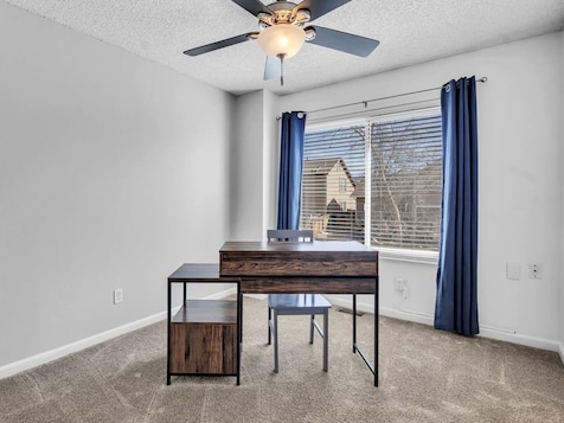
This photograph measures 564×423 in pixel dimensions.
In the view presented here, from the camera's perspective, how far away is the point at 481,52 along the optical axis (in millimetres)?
3137

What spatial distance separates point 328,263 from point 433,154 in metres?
1.85

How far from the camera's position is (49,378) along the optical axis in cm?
223

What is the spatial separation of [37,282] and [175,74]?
224 cm

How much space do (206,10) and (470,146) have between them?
2342mm

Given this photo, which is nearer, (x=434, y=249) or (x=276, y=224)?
(x=434, y=249)

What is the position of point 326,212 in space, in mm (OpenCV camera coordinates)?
(487, 10, 4147)

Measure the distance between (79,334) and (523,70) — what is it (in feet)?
13.1

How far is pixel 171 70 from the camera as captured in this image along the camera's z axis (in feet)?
11.2

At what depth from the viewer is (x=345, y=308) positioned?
12.6ft

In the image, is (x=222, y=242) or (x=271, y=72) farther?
(x=222, y=242)

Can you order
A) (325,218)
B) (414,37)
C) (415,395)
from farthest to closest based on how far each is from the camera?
(325,218), (414,37), (415,395)

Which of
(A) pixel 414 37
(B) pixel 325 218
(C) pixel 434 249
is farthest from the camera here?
(B) pixel 325 218

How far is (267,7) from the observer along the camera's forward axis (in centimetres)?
182

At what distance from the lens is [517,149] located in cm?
302

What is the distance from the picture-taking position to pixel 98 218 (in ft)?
9.14

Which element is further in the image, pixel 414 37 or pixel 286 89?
pixel 286 89

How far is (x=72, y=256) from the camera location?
2609 mm

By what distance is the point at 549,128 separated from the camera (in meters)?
2.90

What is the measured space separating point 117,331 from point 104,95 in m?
1.94

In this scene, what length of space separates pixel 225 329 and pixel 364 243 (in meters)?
2.08

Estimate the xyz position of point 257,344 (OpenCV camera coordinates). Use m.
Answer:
(-0.20, 1.04, 2.87)

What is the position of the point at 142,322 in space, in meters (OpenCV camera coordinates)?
(-1.25, 0.99, 3.17)
